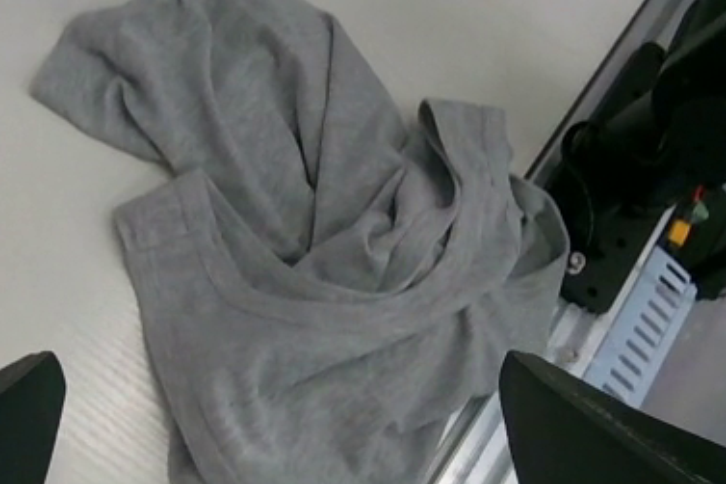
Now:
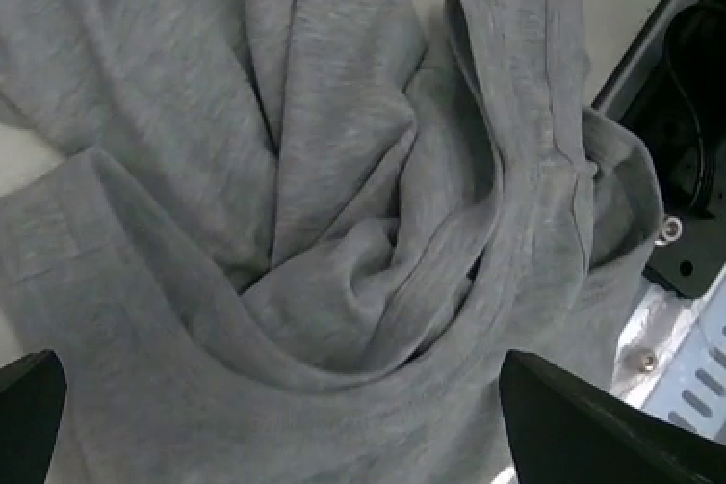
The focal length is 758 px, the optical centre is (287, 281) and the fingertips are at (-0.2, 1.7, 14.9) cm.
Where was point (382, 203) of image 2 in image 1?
[384, 208]
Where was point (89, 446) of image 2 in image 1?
[189, 348]
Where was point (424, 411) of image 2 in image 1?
[417, 320]
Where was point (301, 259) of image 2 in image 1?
[333, 238]
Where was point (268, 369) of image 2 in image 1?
[314, 293]
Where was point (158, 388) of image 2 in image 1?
[237, 315]
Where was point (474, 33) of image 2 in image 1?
[438, 120]
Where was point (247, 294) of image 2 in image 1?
[296, 265]
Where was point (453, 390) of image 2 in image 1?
[435, 309]
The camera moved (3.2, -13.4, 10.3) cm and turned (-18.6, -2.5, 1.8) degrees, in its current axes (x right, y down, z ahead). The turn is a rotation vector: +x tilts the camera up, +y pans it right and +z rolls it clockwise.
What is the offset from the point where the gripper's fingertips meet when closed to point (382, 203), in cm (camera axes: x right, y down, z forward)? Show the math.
Same point in image 1: (384, 208)
Lens distortion: small
Without the rotation = (384, 208) rotated by (18.6, 2.5, -1.8) degrees = (422, -64)
Shift in y = -64 - 203 = -267 px
Pixels from centre = -64 - 281 = -345 px
Depth = (focal length * move down - pixels from centre * move ahead) / shift = (758 * (-13.4) - (-345) * 10.3) / (-267) = (-10157.2 - (-3553.5)) / (-267) = -6603.7 / (-267) = 24.7 cm
Right of the camera = (x - centre x) * depth / focal length = (382 - 287) * 24.7 / 758 = 3.1 cm
Down from the camera = (y - centre y) * depth / focal length = (203 - 281) * 24.7 / 758 = -2.5 cm
From the fingertips = (right, down, depth) - fingertips = (3.1, -2.5, 24.7) - (-0.2, 1.7, 14.9) = (3.3, -4.2, 9.8) cm
Is that point where the fingertips would close? no
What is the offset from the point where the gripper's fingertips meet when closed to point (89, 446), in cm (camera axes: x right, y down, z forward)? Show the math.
Same point in image 1: (189, 348)
Lens distortion: small
Without the rotation = (189, 348) rotated by (18.6, 2.5, -1.8) degrees = (219, 101)
Shift in y = 101 - 446 = -345 px
Pixels from centre = 101 - 281 = -180 px
Depth = (focal length * move down - pixels from centre * move ahead) / shift = (758 * (-13.4) - (-180) * 10.3) / (-345) = (-10157.2 - (-1854)) / (-345) = -8303.2 / (-345) = 24.1 cm
Right of the camera = (x - centre x) * depth / focal length = (89 - 287) * 24.1 / 758 = -6.3 cm
Down from the camera = (y - centre y) * depth / focal length = (446 - 281) * 24.1 / 758 = 5.2 cm
From the fingertips = (right, down, depth) - fingertips = (-6.3, 5.2, 24.1) - (-0.2, 1.7, 14.9) = (-6.1, 3.5, 9.2) cm
Is that point where the fingertips would close? no
